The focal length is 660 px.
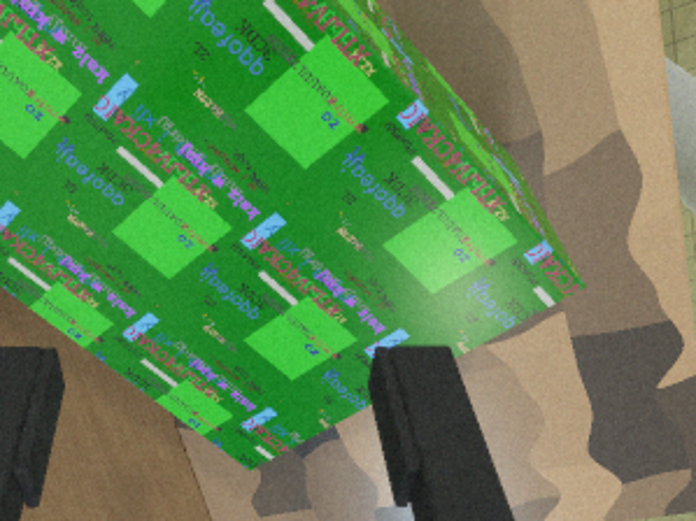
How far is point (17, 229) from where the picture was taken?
18.4cm

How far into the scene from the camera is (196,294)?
0.201 metres

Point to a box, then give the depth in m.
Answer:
[199,143], 0.172 m

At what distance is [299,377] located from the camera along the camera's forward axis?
223mm

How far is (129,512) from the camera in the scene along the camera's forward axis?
401 millimetres

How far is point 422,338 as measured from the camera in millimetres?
215

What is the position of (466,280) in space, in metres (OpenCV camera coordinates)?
(0.033, 0.006, 0.202)

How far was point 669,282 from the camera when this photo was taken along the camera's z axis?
1.030 ft

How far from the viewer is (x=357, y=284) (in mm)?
202

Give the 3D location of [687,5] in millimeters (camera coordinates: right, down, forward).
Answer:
(385, -297, 857)

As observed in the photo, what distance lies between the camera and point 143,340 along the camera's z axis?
0.694 ft
